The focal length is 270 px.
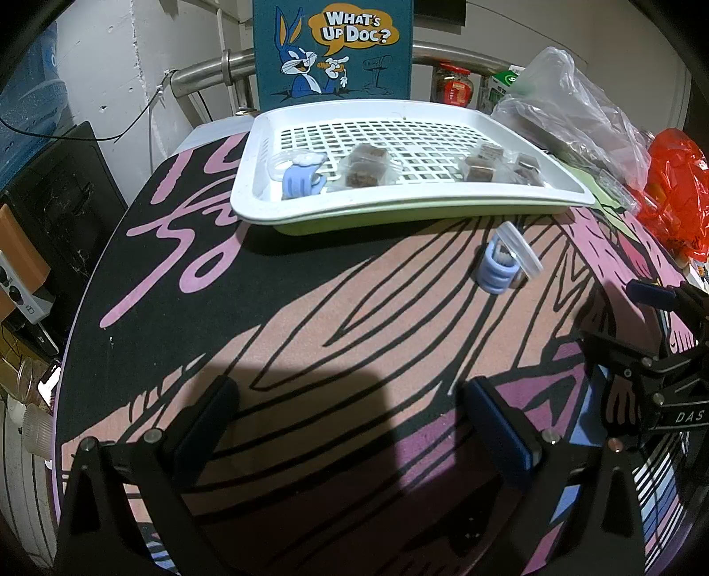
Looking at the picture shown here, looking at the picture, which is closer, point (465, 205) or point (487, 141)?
point (465, 205)

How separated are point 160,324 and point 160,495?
118mm

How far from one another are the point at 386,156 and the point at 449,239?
0.082 m

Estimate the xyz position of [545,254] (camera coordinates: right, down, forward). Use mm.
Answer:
(147, -34, 167)

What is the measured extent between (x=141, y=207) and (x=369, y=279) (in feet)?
0.833

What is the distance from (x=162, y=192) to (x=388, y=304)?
0.870ft

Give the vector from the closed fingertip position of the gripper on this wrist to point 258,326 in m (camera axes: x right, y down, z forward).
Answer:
(-0.047, -0.021, 0.002)

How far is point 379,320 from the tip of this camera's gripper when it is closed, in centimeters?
2.9

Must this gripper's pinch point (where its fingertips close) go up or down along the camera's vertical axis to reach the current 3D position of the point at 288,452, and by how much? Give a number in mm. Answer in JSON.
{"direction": "down", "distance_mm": 28}

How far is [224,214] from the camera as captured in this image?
0.626 ft

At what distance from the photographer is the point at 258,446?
9.7 centimetres

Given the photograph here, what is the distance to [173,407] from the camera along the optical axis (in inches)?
4.08

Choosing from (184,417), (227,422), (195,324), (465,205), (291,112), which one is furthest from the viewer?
(291,112)

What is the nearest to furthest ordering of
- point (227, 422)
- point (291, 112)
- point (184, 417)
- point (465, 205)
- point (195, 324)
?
1. point (184, 417)
2. point (227, 422)
3. point (195, 324)
4. point (465, 205)
5. point (291, 112)

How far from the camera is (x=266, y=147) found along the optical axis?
21.4 centimetres

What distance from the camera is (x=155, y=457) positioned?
0.051 metres

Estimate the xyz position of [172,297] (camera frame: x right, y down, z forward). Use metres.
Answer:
(-0.111, -0.001, 0.143)

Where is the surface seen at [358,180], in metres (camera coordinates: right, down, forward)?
(0.005, -0.080, 0.172)

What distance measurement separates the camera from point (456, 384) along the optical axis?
0.373 feet

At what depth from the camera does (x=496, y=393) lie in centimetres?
8.9

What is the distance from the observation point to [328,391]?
11.3 centimetres

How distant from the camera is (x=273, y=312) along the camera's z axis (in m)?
0.138

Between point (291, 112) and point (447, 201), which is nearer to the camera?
point (447, 201)

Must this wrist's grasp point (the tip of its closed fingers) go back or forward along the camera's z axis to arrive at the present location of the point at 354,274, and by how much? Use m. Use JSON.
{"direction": "forward", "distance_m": 0.023}

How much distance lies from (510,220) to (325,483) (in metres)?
0.221

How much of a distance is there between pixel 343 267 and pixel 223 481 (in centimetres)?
12.8

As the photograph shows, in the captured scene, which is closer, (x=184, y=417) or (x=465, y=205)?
(x=184, y=417)
